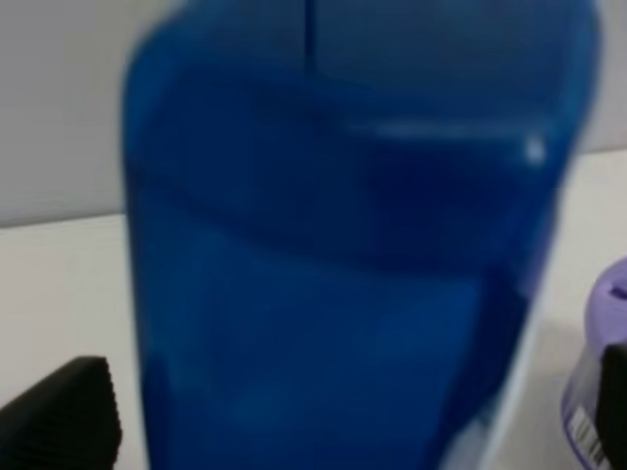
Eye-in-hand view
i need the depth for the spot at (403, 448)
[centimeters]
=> ~19.2 cm
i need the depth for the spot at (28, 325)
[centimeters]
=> ~22.6 cm
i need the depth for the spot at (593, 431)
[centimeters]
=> ~17.8 cm
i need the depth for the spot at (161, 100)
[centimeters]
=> ~25.5 cm
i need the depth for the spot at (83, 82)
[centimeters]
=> ~24.6 cm
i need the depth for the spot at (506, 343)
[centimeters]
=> ~22.8 cm
